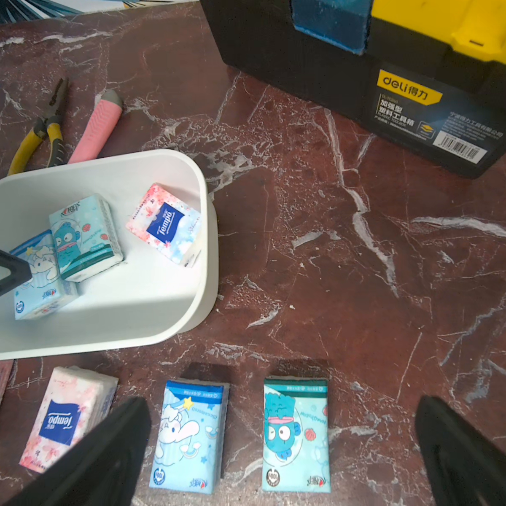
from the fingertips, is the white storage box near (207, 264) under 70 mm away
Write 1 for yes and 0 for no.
0
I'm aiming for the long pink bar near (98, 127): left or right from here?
Left.
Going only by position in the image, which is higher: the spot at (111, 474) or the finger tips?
The finger tips.
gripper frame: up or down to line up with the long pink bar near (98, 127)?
Up.
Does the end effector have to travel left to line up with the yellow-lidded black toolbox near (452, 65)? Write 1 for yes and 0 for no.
0
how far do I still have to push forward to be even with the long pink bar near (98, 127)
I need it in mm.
314 mm.
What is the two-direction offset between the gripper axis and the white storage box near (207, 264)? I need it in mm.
Left 62 mm / down 26 mm.
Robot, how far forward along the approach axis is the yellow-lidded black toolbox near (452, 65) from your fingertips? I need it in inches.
6.3 in.
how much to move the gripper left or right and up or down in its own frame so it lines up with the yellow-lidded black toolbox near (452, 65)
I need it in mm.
Right 114 mm / up 106 mm.
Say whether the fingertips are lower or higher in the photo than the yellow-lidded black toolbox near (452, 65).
Lower.
